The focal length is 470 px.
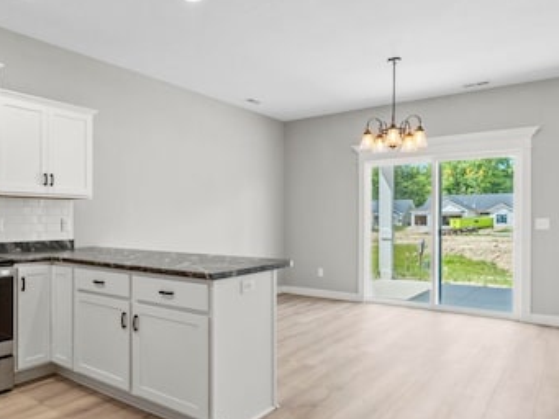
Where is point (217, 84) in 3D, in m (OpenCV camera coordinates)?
(-0.74, -1.44, 5.39)

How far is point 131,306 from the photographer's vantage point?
2.74m

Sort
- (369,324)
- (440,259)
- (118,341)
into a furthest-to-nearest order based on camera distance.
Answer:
1. (440,259)
2. (369,324)
3. (118,341)

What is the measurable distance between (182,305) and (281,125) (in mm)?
5299

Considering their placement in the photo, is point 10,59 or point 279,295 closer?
point 10,59

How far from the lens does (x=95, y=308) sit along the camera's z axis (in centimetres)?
294

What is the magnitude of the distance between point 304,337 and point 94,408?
240 cm

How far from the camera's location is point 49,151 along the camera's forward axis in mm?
3493

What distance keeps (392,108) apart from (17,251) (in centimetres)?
470

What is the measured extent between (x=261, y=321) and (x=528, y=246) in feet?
13.8

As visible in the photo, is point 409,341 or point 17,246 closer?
point 17,246

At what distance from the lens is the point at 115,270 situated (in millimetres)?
2829

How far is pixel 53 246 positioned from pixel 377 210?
456 centimetres

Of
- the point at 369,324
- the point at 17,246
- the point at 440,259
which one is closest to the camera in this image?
the point at 17,246

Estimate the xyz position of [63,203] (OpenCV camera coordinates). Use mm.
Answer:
(-1914, -53, 3889)

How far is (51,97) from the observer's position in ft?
12.7

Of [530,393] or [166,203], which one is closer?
[530,393]

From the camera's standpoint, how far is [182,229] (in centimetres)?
541

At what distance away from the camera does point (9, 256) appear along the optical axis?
3.26 metres

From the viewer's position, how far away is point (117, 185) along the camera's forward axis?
14.8 feet

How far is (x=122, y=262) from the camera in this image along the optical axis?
2.82 metres

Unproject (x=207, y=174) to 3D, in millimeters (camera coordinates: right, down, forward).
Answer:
(-933, -443, 5862)

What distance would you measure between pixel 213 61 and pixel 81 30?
4.45 ft
